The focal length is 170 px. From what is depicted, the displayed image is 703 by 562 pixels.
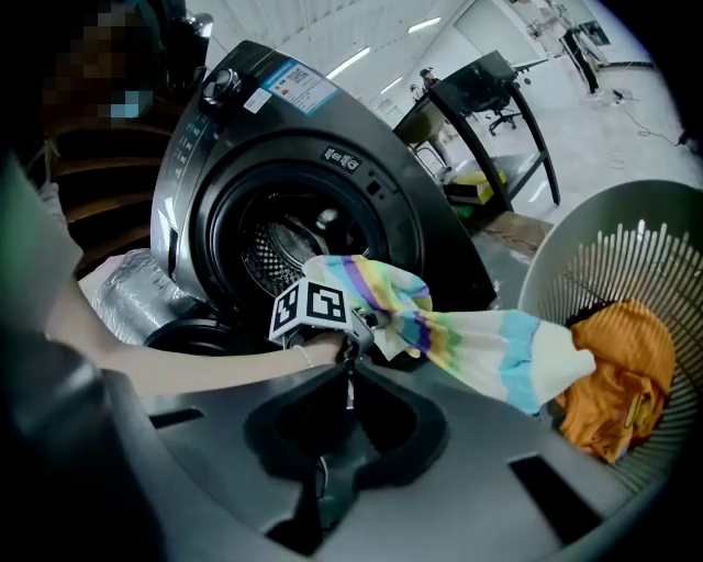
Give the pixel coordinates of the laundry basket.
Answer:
(570, 254)

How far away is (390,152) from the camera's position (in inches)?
8.09

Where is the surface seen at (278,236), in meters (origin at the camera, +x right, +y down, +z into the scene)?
(-0.349, -0.211, 0.706)

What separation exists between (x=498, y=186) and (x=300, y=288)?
0.783m

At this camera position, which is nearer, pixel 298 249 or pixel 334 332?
pixel 334 332

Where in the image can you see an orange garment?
[620,372]

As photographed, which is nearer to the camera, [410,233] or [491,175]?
[410,233]

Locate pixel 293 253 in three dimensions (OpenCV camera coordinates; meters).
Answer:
(-0.288, -0.140, 0.753)

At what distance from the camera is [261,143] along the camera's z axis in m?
0.186

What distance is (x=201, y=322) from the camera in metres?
0.308

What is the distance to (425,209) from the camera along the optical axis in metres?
0.251

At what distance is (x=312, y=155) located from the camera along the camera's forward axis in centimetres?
20.6

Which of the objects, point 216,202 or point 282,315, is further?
point 216,202

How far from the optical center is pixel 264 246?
64.4 cm

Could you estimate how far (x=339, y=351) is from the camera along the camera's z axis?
198 millimetres

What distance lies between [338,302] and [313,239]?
0.581 metres

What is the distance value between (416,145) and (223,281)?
1.154m

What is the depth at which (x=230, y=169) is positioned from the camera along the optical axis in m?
0.203

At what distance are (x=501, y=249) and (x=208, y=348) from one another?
91.3 cm
